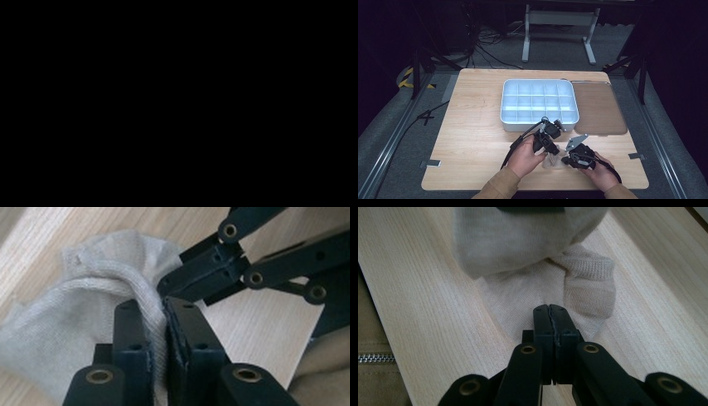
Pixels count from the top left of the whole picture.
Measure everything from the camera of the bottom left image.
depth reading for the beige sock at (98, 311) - 13.2 centimeters
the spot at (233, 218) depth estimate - 13.2 centimeters
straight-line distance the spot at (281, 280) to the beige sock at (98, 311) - 7.3 centimeters
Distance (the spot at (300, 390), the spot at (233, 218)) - 17.2 centimeters
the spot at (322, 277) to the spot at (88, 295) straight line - 8.8 centimeters
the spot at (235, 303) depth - 19.1 centimeters
